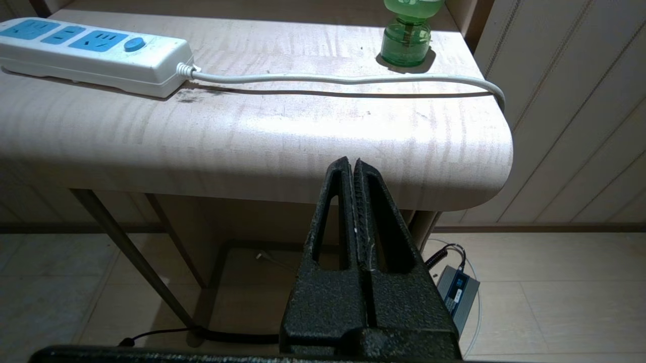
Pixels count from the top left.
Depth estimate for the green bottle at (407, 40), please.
0.313 metres
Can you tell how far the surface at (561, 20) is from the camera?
0.598 metres
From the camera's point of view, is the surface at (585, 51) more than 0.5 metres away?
Yes
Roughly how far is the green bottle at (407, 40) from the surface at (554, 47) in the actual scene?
0.520 metres
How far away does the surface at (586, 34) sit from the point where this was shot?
0.621 metres
